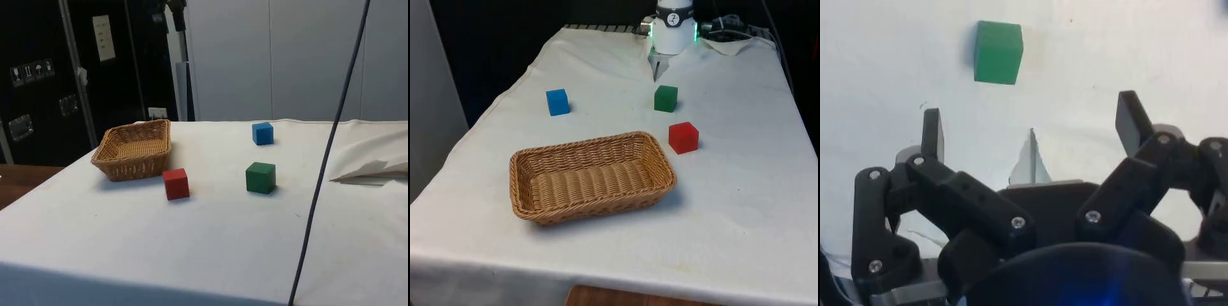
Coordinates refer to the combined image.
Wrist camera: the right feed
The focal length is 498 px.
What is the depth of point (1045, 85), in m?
0.644
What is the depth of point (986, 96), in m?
0.656
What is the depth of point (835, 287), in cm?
110.5
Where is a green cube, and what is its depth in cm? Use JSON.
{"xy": [996, 52], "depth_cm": 54.9}
